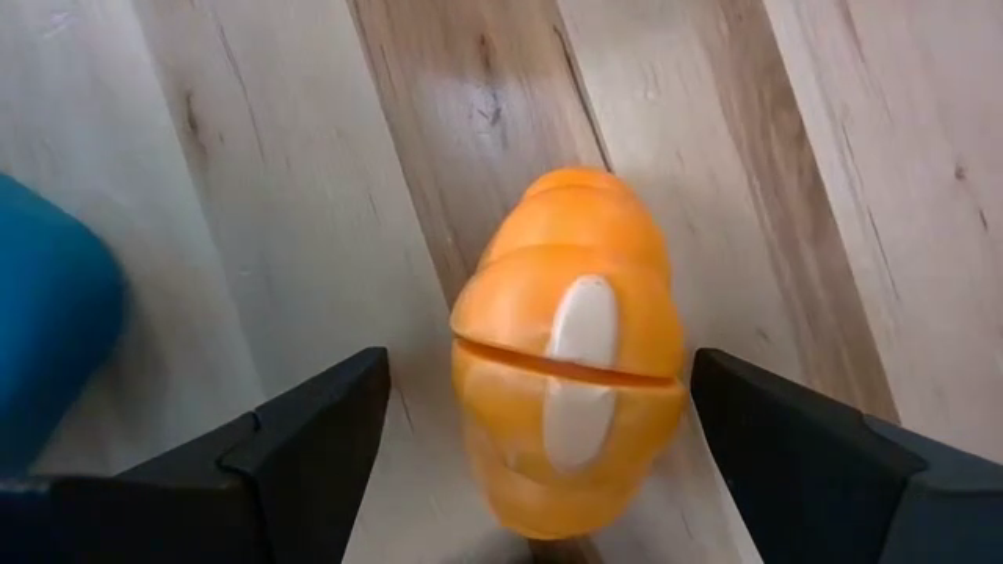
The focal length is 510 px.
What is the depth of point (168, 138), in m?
0.110
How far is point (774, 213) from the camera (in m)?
0.112
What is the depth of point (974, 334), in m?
0.112
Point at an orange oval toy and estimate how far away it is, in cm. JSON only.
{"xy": [566, 318], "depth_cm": 7.9}
